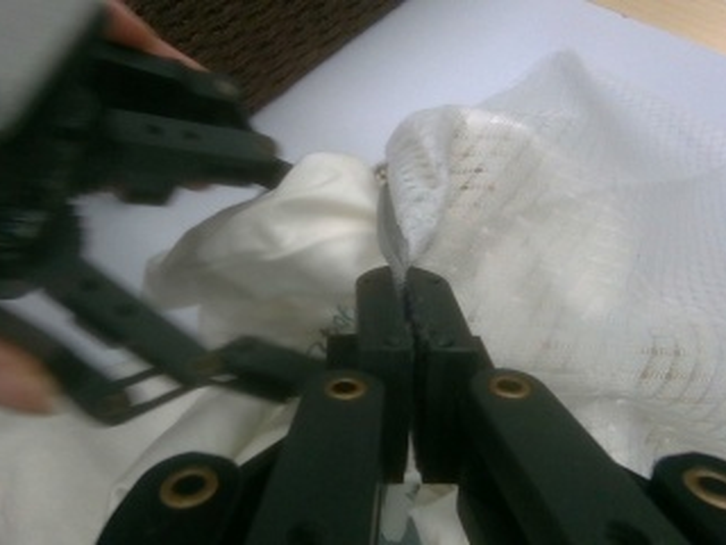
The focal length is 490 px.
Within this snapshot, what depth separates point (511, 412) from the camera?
0.06 m

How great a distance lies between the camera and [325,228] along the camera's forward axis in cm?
14.3

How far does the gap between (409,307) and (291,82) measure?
12.17 inches

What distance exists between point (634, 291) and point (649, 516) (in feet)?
0.68

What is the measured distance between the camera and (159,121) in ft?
0.47

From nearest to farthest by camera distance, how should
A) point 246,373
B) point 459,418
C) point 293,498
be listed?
point 293,498, point 459,418, point 246,373

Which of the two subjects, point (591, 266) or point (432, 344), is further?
point (591, 266)

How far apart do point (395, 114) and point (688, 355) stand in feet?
0.72

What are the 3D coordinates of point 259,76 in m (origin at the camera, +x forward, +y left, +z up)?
(0.333, 0.070, 0.134)

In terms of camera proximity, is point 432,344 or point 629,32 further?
point 629,32

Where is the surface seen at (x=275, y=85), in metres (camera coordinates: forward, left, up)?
(0.347, 0.062, 0.133)

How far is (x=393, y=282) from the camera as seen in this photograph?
0.10 m

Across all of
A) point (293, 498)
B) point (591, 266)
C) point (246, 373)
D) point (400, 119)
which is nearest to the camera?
point (293, 498)

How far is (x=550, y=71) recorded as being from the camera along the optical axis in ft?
1.10

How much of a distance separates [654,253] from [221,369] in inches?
8.70

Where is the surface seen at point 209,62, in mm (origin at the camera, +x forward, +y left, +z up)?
(300, 94, 129)

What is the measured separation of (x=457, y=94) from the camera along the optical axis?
1.106 ft

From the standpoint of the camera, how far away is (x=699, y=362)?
8.31 inches

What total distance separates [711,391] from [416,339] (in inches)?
7.32

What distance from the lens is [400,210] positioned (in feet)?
0.47

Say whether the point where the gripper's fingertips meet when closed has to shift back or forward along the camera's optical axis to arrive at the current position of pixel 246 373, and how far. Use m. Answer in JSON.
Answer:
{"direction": "forward", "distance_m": 0.022}

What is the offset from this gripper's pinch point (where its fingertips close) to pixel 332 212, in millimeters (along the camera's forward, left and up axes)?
(32, 15, 24)

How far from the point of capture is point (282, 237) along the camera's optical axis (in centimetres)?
13.8

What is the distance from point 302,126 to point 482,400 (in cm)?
30.1

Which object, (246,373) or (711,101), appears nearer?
(246,373)

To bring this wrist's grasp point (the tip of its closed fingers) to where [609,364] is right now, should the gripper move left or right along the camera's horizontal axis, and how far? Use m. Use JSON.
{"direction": "right", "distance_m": 0.097}

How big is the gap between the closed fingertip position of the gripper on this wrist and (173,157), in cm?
8.0
